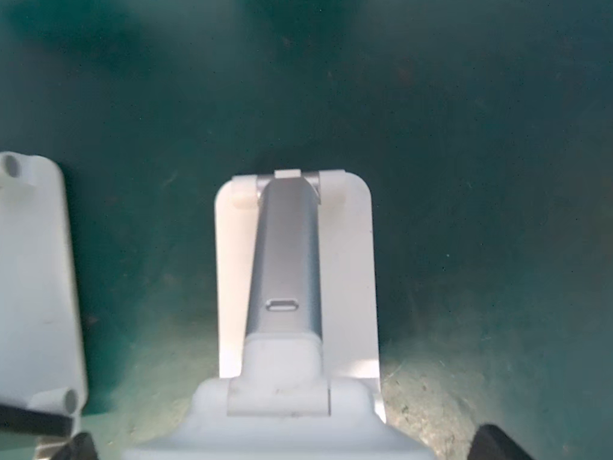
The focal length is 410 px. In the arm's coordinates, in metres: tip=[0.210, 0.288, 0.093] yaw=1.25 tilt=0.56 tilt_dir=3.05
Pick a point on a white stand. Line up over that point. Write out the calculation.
White stand: at (288, 413)
Spot straight below the gripper: (273, 452)
Error right in the image ~ 0.003 m
Error up in the image ~ 0.009 m
Image right, in the arm's axes = (cos(yaw), sin(yaw)) = (cos(1.25), sin(1.25)) = (0.315, 0.949)
Image up, in the arm's axes = (-sin(yaw), cos(yaw)) = (-0.949, 0.315)
Move = error right * image right + error up * image up = 0.003 * (0.315, 0.949) + 0.009 * (-0.949, 0.315) = (-0.008, 0.006) m
New position = tip + move = (0.210, 0.288) + (-0.008, 0.006) = (0.202, 0.294) m
Length of the move = sqrt((-0.008)**2 + 0.006**2) = 0.010 m
Lined up before moving (within 0.02 m)? 0.010 < 0.02, so yes
